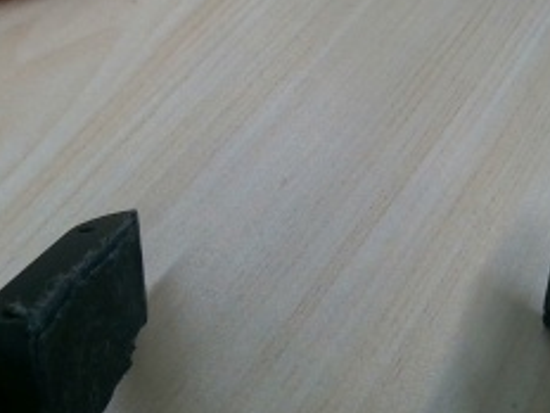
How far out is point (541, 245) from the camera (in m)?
0.107

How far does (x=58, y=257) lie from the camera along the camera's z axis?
72 mm

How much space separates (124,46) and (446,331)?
10.7cm

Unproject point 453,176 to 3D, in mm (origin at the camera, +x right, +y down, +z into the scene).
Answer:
(41, -7, 116)

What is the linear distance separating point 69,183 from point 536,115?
0.369 ft

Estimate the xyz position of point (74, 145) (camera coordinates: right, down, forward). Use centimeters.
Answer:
(-4.7, -1.4, 12.3)

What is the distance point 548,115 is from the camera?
0.404ft

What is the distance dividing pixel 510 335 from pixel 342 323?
3.3 cm

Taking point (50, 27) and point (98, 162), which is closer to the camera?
point (98, 162)

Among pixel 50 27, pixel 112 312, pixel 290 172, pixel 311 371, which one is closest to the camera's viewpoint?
pixel 112 312

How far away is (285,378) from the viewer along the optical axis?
0.317ft

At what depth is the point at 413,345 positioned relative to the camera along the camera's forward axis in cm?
9.9

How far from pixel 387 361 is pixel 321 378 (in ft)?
0.043

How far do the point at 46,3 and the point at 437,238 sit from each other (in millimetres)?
124

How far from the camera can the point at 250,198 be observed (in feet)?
0.378

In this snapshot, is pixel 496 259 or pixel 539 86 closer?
pixel 496 259

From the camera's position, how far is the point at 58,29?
0.142m

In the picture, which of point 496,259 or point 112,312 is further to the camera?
point 496,259

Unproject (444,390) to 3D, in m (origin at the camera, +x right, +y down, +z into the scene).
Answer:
(0.032, 0.034, 0.094)

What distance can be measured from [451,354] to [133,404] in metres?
0.061

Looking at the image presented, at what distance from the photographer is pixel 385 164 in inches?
4.64

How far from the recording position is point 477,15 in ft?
0.459

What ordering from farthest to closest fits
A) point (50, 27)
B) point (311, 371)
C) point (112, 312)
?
point (50, 27)
point (311, 371)
point (112, 312)
